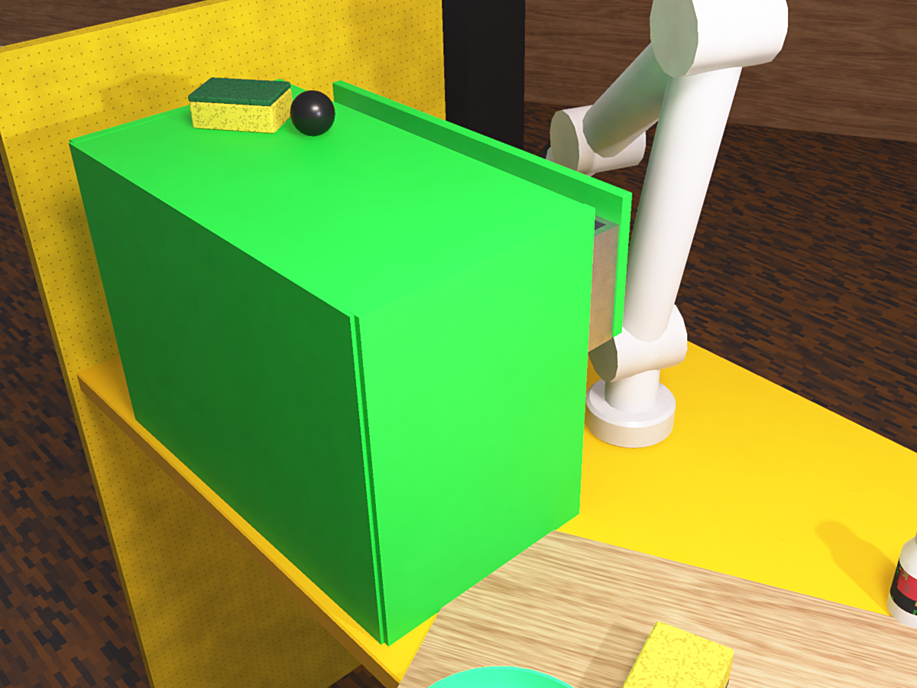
Q1. Work out how far pixel (x=233, y=447) is from the camera's viewpoint. (in cm)
A1. 98.8 centimeters

Q2. Work out how far the ball at (x=312, y=113) is from the camera's viewpoint. (in cm)
A2. 97.3 centimeters

Q3. Work out how far the sponge at (x=241, y=105) is from the camera's viewpoint. (in cm)
A3. 100.0 centimeters

Q4. Work out how far pixel (x=497, y=450) is from the camera's viewpoint. (in cm)
A4. 89.8 centimeters

Q5. Work out how far pixel (x=226, y=206) is from the camera's viewpoint. (in cm)
A5. 87.6 centimeters

Q6. Work out how far pixel (x=788, y=384) is from the camera's viewpoint. (in cm)
A6. 260.0 centimeters

Q7. Okay, pixel (x=656, y=202) versus pixel (x=359, y=91): which one's closer to the camera?
A7. pixel (x=656, y=202)

